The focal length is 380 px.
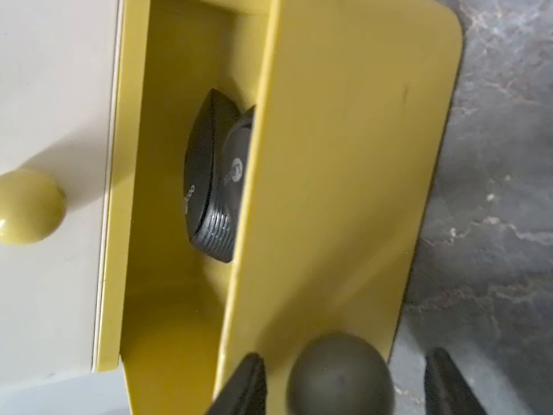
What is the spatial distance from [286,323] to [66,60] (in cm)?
14.4

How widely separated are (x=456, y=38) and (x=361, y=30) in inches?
1.31

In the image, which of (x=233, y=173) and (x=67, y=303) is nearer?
(x=233, y=173)

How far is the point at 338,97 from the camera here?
83 millimetres

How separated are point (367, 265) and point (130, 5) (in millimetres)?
147

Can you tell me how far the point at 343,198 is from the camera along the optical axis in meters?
0.093

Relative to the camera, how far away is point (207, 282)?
10.73 inches

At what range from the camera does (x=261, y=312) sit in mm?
94

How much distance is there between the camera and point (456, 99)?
100 millimetres

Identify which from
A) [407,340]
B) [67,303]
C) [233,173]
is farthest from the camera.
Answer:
[67,303]

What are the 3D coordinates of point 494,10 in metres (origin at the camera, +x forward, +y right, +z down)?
(0.087, 0.056, -0.047)

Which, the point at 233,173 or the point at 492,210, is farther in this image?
the point at 233,173

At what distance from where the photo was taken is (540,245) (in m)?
0.081

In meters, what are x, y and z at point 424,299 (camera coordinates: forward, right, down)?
(0.114, 0.045, 0.025)

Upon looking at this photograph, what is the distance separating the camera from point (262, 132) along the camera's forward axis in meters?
0.079

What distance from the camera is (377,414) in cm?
9.1

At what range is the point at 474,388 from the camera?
0.100 meters

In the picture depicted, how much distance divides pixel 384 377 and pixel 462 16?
0.297ft

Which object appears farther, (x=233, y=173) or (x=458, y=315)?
(x=233, y=173)

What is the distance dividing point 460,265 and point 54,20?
0.177m

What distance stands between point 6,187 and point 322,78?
0.143 m

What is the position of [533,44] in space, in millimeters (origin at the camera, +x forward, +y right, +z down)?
(79, 60, -35)

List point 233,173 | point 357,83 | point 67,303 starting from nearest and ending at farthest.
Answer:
point 357,83 → point 233,173 → point 67,303
